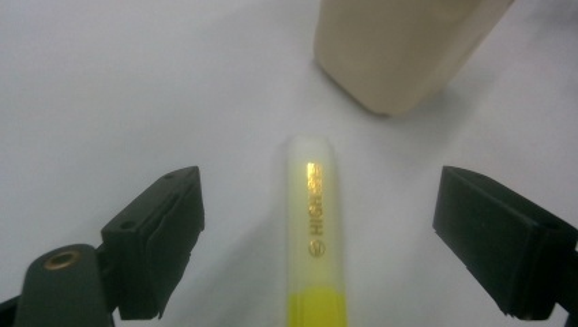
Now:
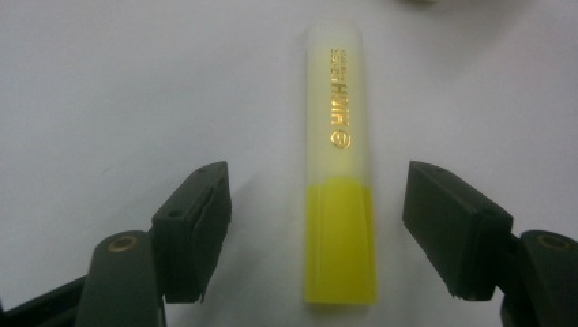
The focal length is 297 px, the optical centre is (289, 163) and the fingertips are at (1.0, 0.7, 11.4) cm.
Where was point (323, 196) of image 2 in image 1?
[302, 301]
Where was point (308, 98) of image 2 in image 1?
[289, 208]
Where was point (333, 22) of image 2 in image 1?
[309, 138]
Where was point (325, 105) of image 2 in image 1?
[303, 215]
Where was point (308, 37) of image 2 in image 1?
[288, 150]
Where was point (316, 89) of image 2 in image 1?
[296, 200]
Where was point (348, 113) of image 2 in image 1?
[323, 223]
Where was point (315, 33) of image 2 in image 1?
[294, 148]
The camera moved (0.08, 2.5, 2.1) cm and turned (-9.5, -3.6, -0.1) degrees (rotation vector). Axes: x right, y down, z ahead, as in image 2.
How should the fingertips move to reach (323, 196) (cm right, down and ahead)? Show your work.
Same point in image 1: (302, 301)
Lens distortion: small
With the camera's turn undone = (302, 301) rotated by (9.5, 3.6, 0.1) degrees = (319, 245)
Shift in y = 245 - 196 = 49 px
Pixels from centre = 245 - 163 = 82 px
Depth = (focal length * move down - pixels from centre * move ahead) / shift = (297 * 2.5 - 82 * 2.1) / 49 = (742.5 - 172.2) / 49 = 570.3 / 49 = 11.6 cm
Right of the camera = (x - centre x) * depth / focal length = (323 - 289) * 11.6 / 297 = 1.3 cm
Down from the camera = (y - centre y) * depth / focal length = (196 - 163) * 11.6 / 297 = 1.3 cm
Offset = (right, down, depth) - fingertips = (1.3, 1.3, 11.6) - (1.0, 0.7, 11.4) = (0.3, 0.6, 0.2) cm
Between the fingers? yes
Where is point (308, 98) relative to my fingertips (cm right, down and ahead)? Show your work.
Same point in image 1: (289, 208)
Lens distortion: small
With the camera's turn undone = (289, 208) rotated by (9.5, 3.6, 0.1) degrees = (308, 158)
Shift in y = 158 - 98 = 60 px
Pixels from centre = 158 - 163 = -5 px
Depth = (focal length * move down - pixels from centre * move ahead) / shift = (297 * 2.5 - (-5) * 2.1) / 60 = (742.5 - (-10.5)) / 60 = 753 / 60 = 12.6 cm
Right of the camera = (x - centre x) * depth / focal length = (308 - 289) * 12.6 / 297 = 0.8 cm
Down from the camera = (y - centre y) * depth / focal length = (98 - 163) * 12.6 / 297 = -2.8 cm
Offset = (right, down, depth) - fingertips = (0.8, -2.8, 12.6) - (1.0, 0.7, 11.4) = (-0.2, -3.5, 1.2) cm
Between the fingers? no
